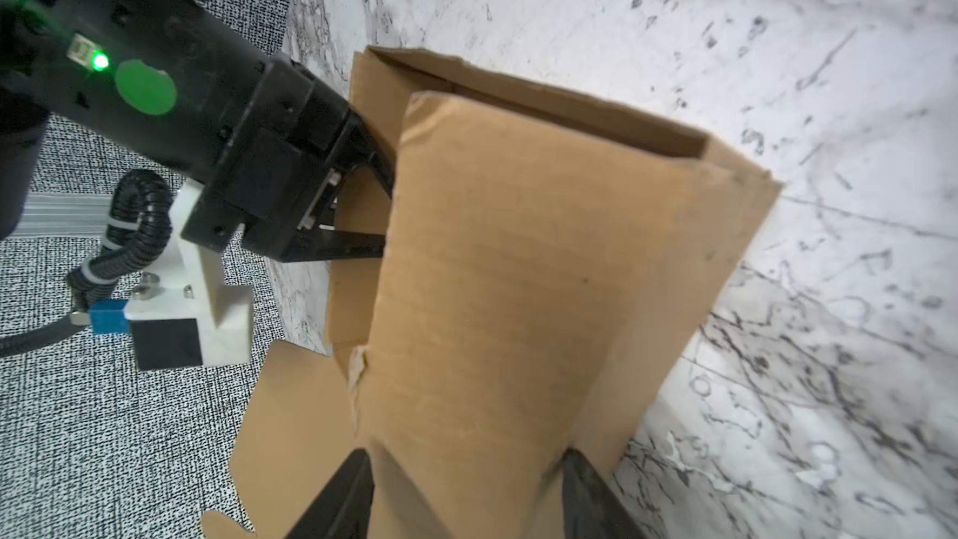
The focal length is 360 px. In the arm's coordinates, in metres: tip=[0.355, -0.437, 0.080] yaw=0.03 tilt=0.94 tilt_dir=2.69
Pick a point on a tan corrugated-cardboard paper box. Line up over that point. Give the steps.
Tan corrugated-cardboard paper box: pixel (509, 346)
Going straight down, the gripper lands at: (593, 394)
Gap right in the image ≈ 0.019 m (measured parallel to the ground, though from here the point appears left of the landing spot)
Gap up in the image ≈ 0.034 m
Image right, in the arm's axes = (cos(yaw), sin(yaw)) = (cos(0.03), sin(0.03)) = (1.000, 0.030)
Image up, in the arm's axes = (-sin(yaw), cos(yaw)) = (-0.030, 1.000)
Move = gap right × image right + gap up × image up = 0.019 × (1.000, 0.030) + 0.034 × (-0.030, 1.000) = (0.018, 0.035) m
New position = tip + move = (0.355, -0.437) + (0.018, 0.035) = (0.373, -0.402) m
Distance to move = √(0.018² + 0.035²) = 0.039 m
Lined up before the move (within 0.02 m)? 0.039 ≥ 0.02, so no
